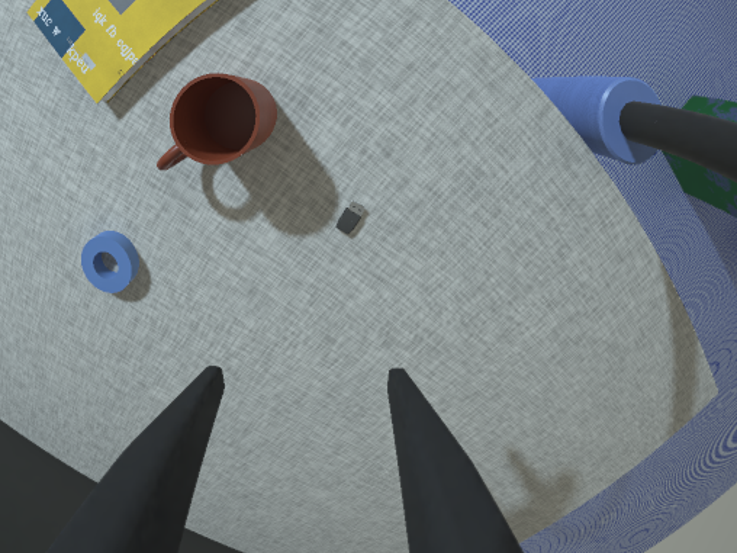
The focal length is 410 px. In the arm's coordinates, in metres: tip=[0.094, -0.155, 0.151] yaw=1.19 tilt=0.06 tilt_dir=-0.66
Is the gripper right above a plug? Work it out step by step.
Plug: pixel (350, 216)
Where the gripper would land: (327, 211)
Offset right in the picture ≈ 0.020 m
Offset up in the picture ≈ -0.003 m
Picture right, in the arm's axes = (cos(yaw), sin(yaw)) = (cos(1.19), sin(1.19)) = (0.372, 0.928)
Picture up, in the arm's axes = (-sin(yaw), cos(yaw)) = (-0.928, 0.372)
Move = offset right * picture right + offset up * picture up = 0.020 * (0.372, 0.928) + (-0.003) * (-0.928, 0.372) = (0.010, 0.017) m
Goal = tip + move = (0.094, -0.155) + (0.010, 0.017) = (0.104, -0.138) m
Length of the move = sqrt(0.010^2 + 0.017^2) = 0.01972 m
Lined up (within 0.02 m)? 0.01972 < 0.02, so yes
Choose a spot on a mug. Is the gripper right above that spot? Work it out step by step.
Mug: pixel (218, 119)
Where the gripper would land: (327, 211)
Offset right in the picture ≈ -0.098 m
Offset up in the picture ≈ 0.091 m
Picture right, in the arm's axes = (cos(yaw), sin(yaw)) = (cos(1.19), sin(1.19)) = (0.372, 0.928)
Picture up, in the arm's axes = (-sin(yaw), cos(yaw)) = (-0.928, 0.372)
Move = offset right * picture right + offset up * picture up = -0.098 * (0.372, 0.928) + 0.091 * (-0.928, 0.372) = (-0.121, -0.057) m
Goal = tip + move = (0.094, -0.155) + (-0.121, -0.057) = (-0.027, -0.212) m
Length of the move = sqrt((-0.121)^2 + (-0.057)^2) = 0.134 m
Lined up (within 0.02 m)? 0.134 >= 0.02, so no
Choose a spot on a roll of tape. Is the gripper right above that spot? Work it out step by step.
Roll of tape: pixel (100, 270)
Where the gripper would land: (327, 211)
Offset right in the picture ≈ -0.247 m
Offset up in the picture ≈ -0.050 m
Picture right, in the arm's axes = (cos(yaw), sin(yaw)) = (cos(1.19), sin(1.19)) = (0.372, 0.928)
Picture up, in the arm's axes = (-sin(yaw), cos(yaw)) = (-0.928, 0.372)
Move = offset right * picture right + offset up * picture up = -0.247 * (0.372, 0.928) + (-0.050) * (-0.928, 0.372) = (-0.045, -0.248) m
Goal = tip + move = (0.094, -0.155) + (-0.045, -0.248) = (0.049, -0.403) m
Length of the move = sqrt((-0.045)^2 + (-0.248)^2) = 0.252 m
Lined up (within 0.02 m)? 0.252 >= 0.02, so no
